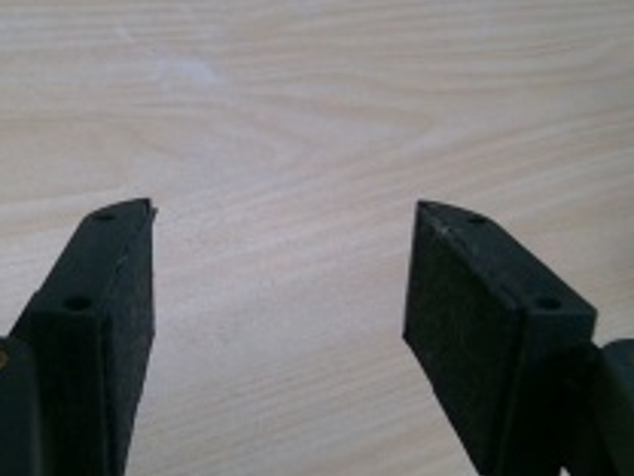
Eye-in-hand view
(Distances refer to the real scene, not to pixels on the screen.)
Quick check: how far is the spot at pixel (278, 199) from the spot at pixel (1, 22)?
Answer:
11.2 cm
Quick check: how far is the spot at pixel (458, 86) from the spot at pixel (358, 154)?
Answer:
7.0 cm
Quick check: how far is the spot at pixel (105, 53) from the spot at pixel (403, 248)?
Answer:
12.2 cm
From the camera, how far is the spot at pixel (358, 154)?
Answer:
24.0 cm
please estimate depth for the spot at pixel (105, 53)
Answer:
22.4 cm
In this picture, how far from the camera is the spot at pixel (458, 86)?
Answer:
28.4 cm
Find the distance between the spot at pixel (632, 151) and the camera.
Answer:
30.2 cm
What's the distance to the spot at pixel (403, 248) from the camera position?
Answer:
22.3 cm
